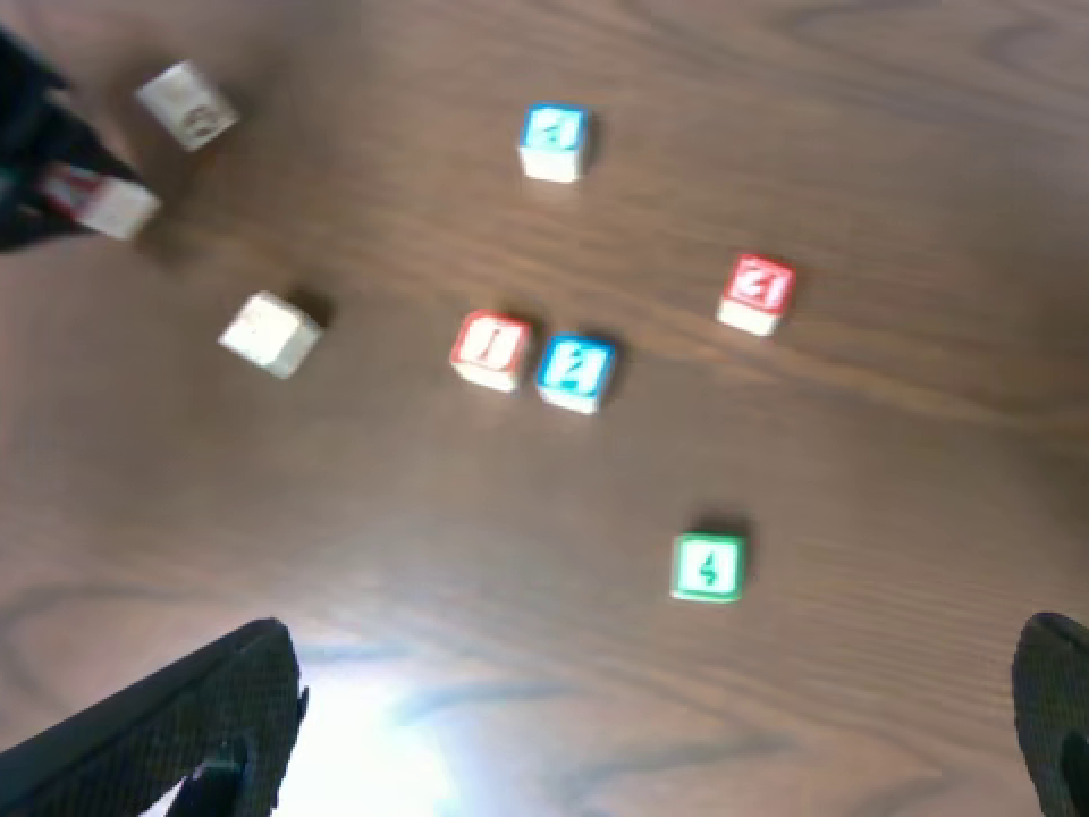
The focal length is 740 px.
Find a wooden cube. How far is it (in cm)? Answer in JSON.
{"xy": [271, 337], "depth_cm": 38.2}
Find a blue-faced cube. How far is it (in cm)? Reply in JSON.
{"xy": [572, 377], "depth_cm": 37.9}
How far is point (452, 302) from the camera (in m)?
0.422
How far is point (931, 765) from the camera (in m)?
0.359
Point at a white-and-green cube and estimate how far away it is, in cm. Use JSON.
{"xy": [708, 559], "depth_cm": 35.5}
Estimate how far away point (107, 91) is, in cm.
45.7
